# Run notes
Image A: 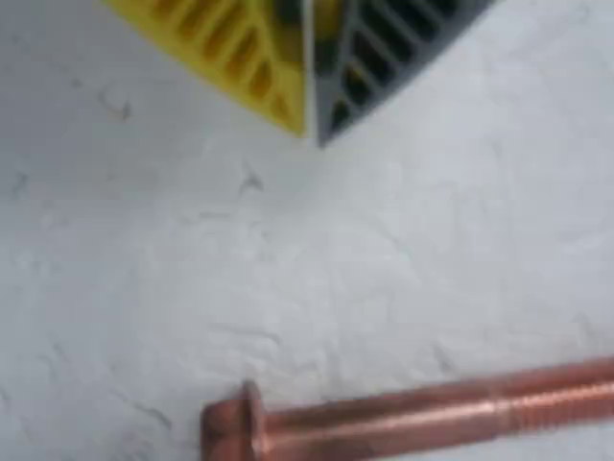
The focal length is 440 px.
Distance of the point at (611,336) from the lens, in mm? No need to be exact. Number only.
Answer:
142
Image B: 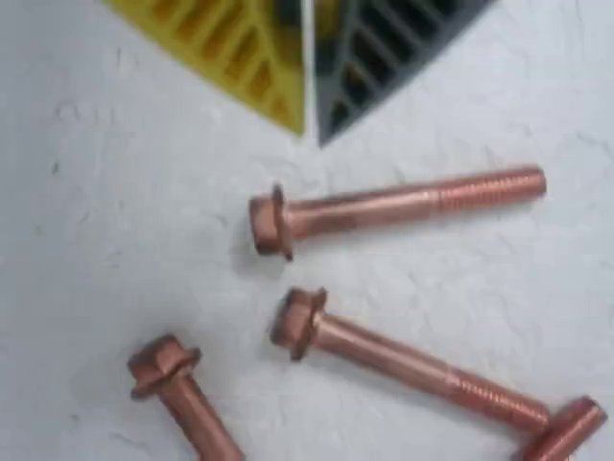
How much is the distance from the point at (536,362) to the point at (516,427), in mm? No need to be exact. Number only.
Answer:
33
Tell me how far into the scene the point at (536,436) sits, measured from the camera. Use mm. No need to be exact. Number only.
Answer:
204
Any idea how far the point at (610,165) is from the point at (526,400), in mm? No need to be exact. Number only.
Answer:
123
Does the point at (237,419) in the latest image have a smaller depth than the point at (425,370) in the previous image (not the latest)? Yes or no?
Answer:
no
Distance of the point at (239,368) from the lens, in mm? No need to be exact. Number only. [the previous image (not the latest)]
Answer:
145
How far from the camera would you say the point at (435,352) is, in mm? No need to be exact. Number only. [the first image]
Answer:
143
